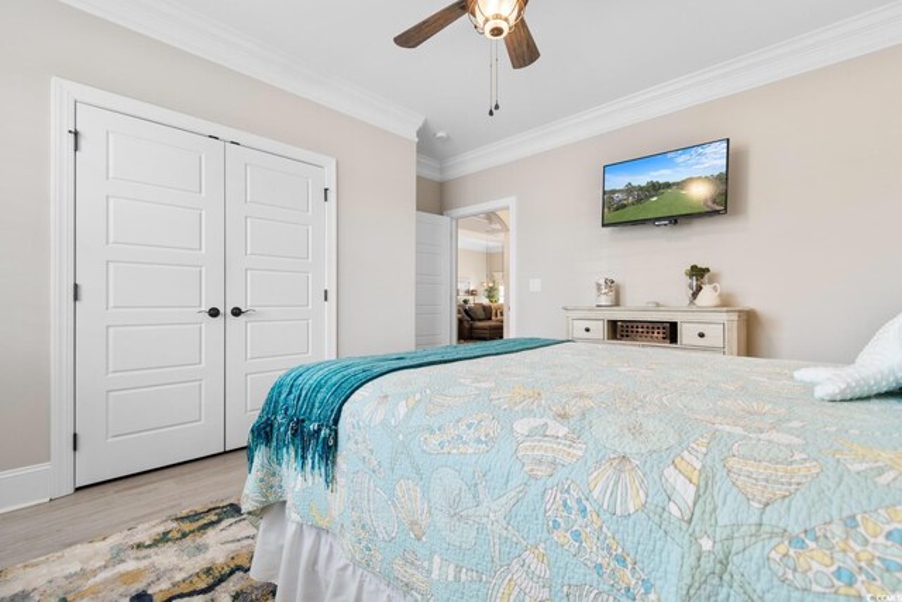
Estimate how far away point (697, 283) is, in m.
3.143
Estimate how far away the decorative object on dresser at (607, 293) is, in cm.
362.1
